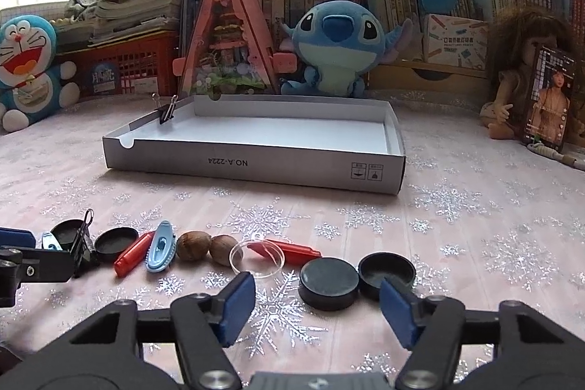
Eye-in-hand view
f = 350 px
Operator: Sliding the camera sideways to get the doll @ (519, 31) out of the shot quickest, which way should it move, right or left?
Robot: left
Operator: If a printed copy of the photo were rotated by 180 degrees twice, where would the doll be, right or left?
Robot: right
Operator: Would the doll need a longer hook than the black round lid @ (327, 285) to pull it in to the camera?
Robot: yes
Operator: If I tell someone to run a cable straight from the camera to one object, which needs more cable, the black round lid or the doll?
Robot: the doll
